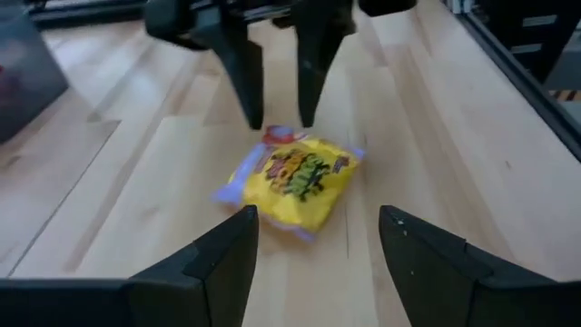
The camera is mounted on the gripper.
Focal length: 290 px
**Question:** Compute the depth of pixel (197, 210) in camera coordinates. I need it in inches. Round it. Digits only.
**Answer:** 8

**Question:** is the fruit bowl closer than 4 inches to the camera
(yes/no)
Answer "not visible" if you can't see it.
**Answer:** not visible

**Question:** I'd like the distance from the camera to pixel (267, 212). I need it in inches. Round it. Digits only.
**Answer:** 7

